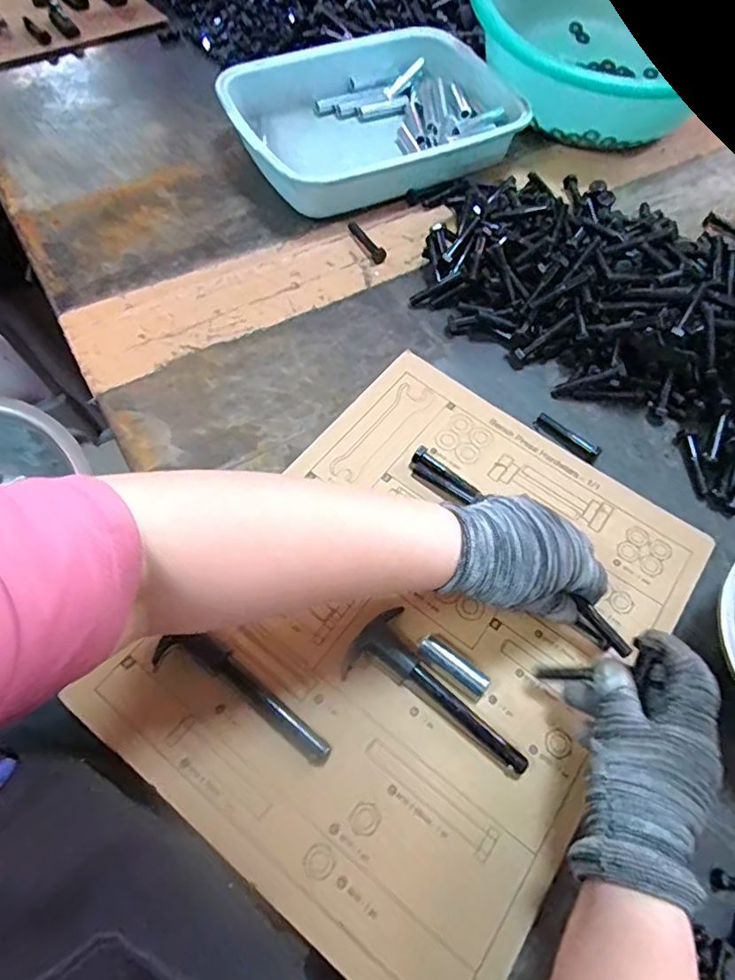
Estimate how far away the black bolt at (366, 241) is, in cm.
59.6
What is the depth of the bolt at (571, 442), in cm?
48.8
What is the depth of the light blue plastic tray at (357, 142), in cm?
66.4
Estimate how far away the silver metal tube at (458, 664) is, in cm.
38.1
